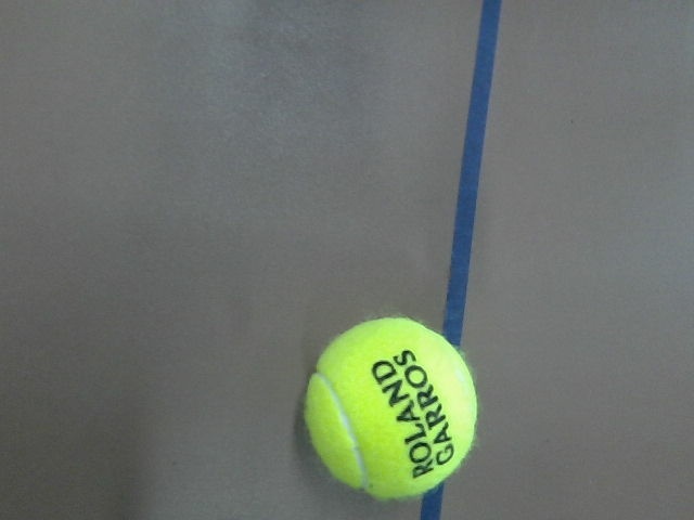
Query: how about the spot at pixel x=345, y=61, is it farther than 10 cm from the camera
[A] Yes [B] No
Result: [A]
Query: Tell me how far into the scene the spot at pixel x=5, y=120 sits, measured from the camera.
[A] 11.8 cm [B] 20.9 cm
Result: [B]
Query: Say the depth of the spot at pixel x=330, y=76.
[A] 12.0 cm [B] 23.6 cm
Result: [B]
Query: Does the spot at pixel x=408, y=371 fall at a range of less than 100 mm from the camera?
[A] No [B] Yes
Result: [A]
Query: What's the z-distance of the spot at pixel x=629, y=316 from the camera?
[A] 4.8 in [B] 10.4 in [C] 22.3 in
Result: [B]
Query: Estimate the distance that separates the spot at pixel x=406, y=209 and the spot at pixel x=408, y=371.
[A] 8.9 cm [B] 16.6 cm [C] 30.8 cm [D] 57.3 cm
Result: [A]
